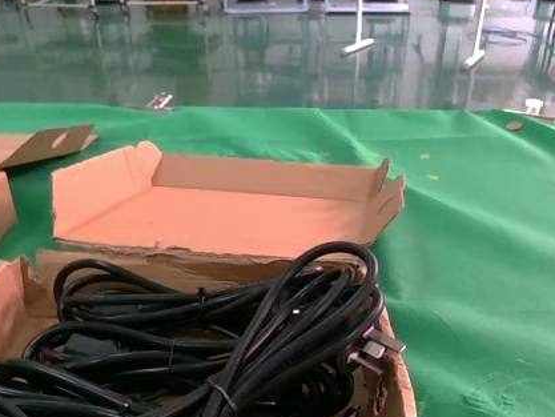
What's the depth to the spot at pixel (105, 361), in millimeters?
286
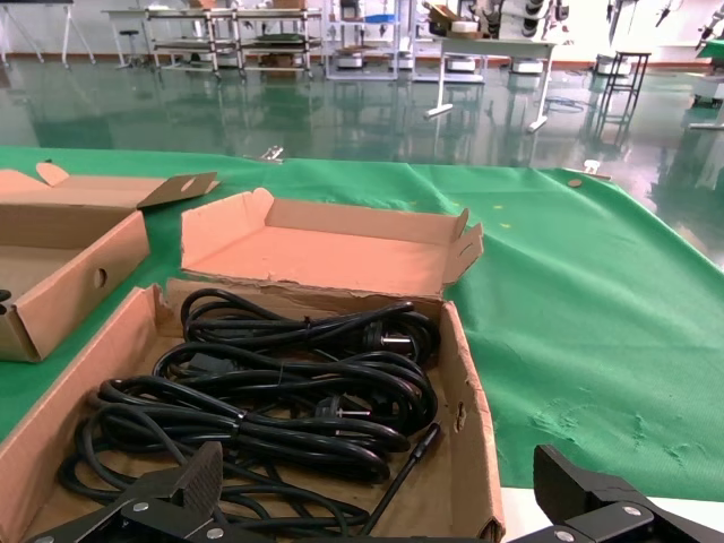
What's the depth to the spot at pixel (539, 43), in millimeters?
2276
